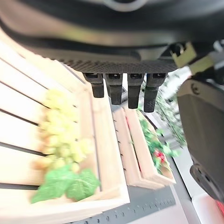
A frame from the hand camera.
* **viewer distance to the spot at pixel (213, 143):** 6.4 centimetres
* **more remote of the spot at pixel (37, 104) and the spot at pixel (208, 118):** the spot at pixel (37, 104)
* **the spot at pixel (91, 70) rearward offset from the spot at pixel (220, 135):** 2.2 centimetres
